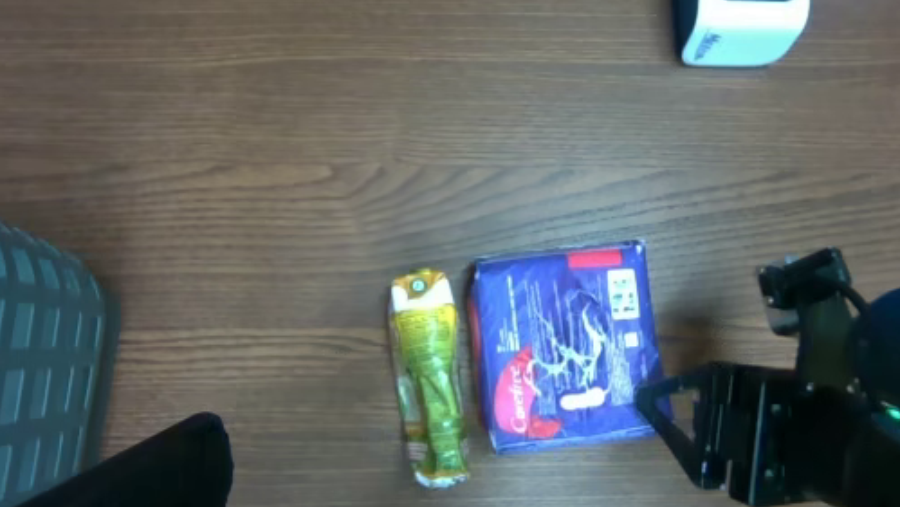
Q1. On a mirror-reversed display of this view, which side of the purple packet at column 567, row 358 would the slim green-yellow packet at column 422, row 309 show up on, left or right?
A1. Right

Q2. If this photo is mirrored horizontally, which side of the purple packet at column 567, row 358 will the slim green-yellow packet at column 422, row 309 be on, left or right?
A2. Right

